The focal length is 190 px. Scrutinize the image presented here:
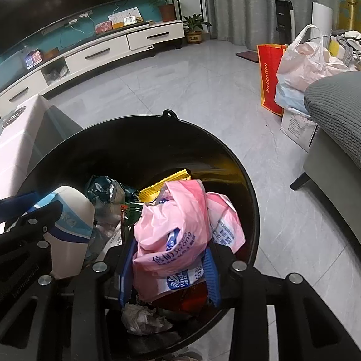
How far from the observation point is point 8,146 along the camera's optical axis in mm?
231

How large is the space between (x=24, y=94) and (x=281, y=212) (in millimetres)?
2011

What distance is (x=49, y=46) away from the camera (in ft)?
3.763

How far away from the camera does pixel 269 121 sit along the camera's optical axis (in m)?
0.813

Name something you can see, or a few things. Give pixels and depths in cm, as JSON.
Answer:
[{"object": "black round trash bin", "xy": [117, 126], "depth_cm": 20.1}, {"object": "crumpled pink plastic wrapper", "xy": [173, 229], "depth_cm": 9.1}, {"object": "red tote", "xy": [267, 78], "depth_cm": 75.4}, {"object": "crumpled tissue", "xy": [142, 319], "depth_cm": 14.1}, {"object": "TV cabinet", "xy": [98, 53], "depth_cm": 132.4}]

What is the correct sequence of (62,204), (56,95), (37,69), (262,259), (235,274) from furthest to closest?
(56,95), (37,69), (262,259), (62,204), (235,274)

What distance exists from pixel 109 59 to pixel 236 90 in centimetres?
119.6

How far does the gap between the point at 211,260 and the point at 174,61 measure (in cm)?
166.7

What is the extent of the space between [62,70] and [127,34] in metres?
0.669

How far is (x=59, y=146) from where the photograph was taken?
0.180 meters

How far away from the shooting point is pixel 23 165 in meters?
0.217

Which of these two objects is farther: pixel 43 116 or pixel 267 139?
pixel 267 139

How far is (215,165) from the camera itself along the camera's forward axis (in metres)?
0.177

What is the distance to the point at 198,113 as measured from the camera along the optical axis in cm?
90.9

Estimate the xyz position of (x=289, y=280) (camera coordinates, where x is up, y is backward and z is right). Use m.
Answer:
(-0.041, -0.063, 0.046)

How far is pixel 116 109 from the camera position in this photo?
3.366ft

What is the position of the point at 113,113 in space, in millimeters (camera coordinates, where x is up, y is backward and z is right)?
(381, -1004, -382)
